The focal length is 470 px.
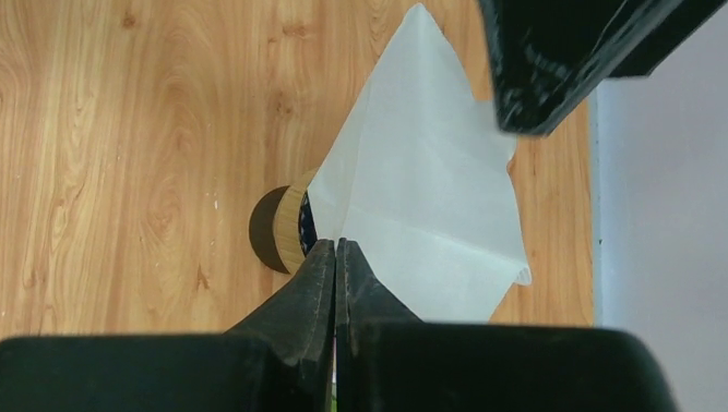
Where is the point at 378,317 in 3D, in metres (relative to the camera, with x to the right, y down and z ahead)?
(0.002, 0.020, 0.086)

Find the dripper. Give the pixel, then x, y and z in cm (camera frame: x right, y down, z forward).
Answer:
(276, 229), at (-6.4, 1.7, 33.8)

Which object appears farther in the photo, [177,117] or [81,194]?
[177,117]

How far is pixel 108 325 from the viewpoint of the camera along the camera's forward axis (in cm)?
41.1

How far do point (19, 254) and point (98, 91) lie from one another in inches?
6.44

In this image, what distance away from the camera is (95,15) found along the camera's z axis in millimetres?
428

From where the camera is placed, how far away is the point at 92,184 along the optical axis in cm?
41.6

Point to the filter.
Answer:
(422, 195)

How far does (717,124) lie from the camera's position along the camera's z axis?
54.6 centimetres

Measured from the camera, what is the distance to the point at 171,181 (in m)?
0.444

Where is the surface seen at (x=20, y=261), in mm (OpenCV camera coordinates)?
(-300, 48, 388)

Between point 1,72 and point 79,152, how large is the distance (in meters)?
0.095

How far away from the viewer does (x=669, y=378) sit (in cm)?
57.5

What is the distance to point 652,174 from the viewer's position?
61.1 centimetres

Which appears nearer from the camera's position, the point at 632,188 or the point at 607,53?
the point at 607,53

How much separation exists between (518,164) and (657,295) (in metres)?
0.231

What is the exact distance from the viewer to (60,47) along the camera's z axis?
16.28 inches

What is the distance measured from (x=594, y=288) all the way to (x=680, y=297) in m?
0.100
